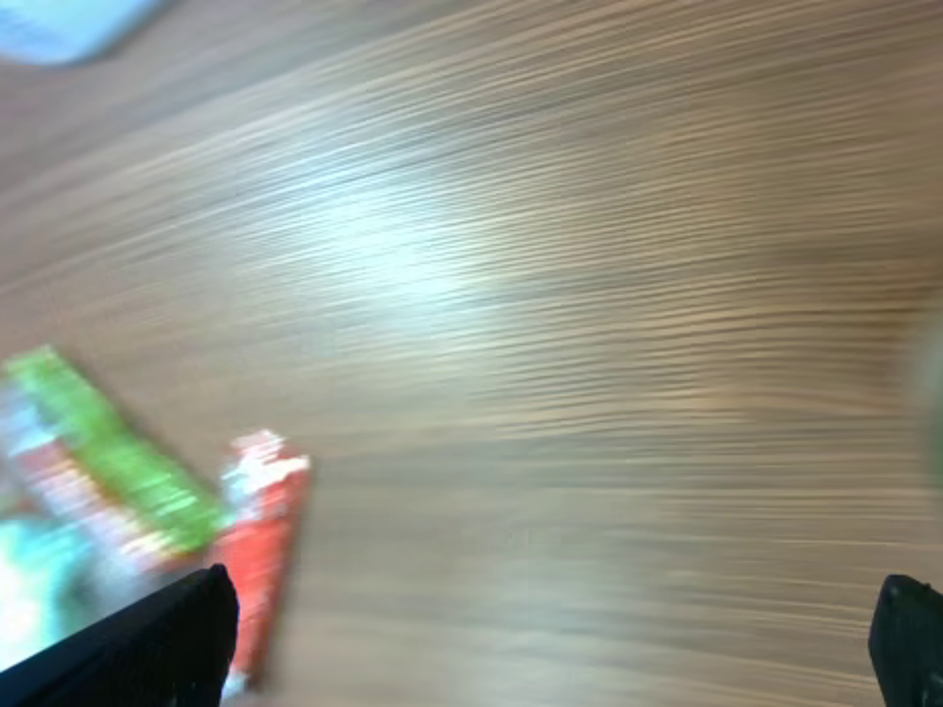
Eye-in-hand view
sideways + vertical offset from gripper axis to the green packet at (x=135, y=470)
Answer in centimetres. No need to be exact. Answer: left: 21 centimetres, down: 11 centimetres
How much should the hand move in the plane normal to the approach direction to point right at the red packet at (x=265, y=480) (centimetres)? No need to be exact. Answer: left: 14 centimetres, down: 11 centimetres
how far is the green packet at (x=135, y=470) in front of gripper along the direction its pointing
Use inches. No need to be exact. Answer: 8 inches
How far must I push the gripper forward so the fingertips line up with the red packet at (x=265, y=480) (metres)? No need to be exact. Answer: 0.18 metres
